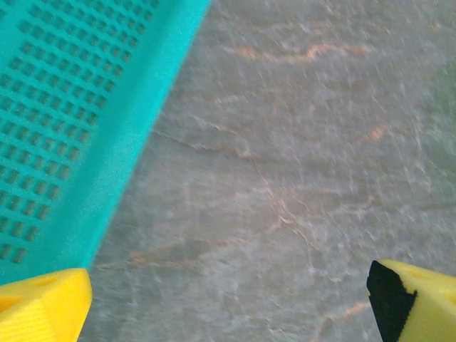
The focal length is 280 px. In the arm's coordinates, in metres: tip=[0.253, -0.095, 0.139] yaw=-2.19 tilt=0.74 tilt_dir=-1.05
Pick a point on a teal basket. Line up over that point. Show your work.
Teal basket: at (89, 67)
Spot straight below the gripper: (169, 251)
Gap right in the image ≈ -0.067 m
Gap up in the image ≈ 0.141 m
Image right, in the arm's axes = (cos(yaw), sin(yaw)) = (cos(-2.19), sin(-2.19)) = (-0.580, -0.814)
Image up, in the arm's axes = (-sin(yaw), cos(yaw)) = (0.814, -0.580)
Move = gap right · image right + gap up · image up = -0.067 · (-0.580, -0.814) + 0.141 · (0.814, -0.580) = (0.154, -0.027) m
Target = tip + move = (0.253, -0.095) + (0.154, -0.027) = (0.407, -0.122) m
Length of the move = √(0.154² + (-0.027)²) = 0.156 m
Already lined up (within 0.02 m)? 0.156 ≥ 0.02, so no
